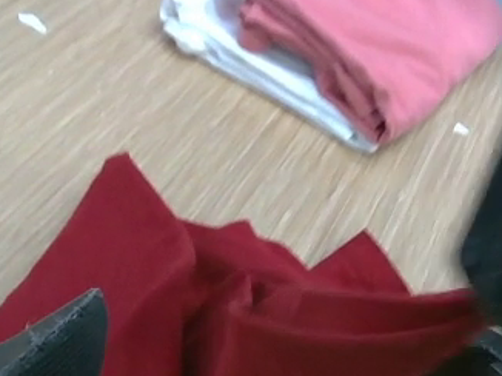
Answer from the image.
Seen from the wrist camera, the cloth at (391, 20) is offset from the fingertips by 10.5 cm to the right.
